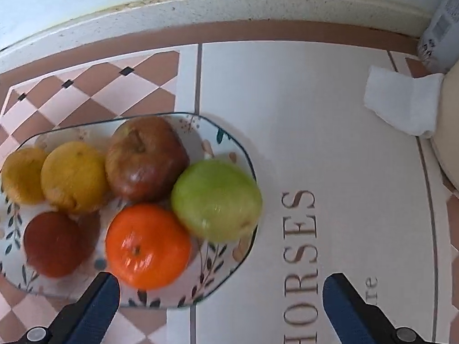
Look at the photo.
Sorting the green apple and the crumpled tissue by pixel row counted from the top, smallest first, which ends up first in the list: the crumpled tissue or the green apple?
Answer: The crumpled tissue.
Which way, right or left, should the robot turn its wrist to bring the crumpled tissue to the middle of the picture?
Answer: Right.
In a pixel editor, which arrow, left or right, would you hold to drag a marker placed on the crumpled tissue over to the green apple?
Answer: Left.
